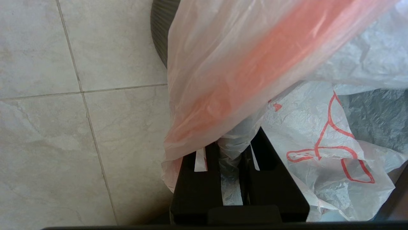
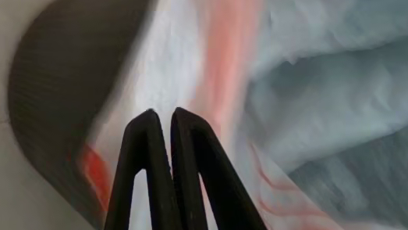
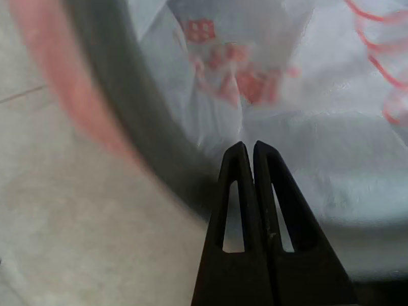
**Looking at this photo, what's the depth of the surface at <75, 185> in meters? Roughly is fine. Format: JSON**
{"answer_m": 0.42}

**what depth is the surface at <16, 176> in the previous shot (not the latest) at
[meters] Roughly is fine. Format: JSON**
{"answer_m": 0.43}

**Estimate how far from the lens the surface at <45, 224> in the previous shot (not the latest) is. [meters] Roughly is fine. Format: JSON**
{"answer_m": 0.46}

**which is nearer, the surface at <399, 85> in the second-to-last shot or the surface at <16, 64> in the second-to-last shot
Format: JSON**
{"answer": "surface at <399, 85> in the second-to-last shot"}

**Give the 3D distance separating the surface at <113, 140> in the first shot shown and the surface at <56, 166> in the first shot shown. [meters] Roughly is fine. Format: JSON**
{"answer_m": 0.11}

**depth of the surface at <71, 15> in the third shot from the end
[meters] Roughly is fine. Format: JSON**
{"answer_m": 0.29}

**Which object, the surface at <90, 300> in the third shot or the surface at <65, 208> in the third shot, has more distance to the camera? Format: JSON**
{"answer": "surface at <90, 300> in the third shot"}

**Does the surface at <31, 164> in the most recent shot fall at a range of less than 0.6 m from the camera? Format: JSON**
{"answer": true}

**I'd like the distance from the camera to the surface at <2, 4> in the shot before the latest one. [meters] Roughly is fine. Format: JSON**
{"answer_m": 0.41}

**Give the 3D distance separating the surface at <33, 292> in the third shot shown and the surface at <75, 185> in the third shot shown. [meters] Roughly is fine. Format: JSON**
{"answer_m": 0.18}

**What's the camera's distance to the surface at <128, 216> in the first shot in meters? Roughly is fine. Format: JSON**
{"answer_m": 0.49}

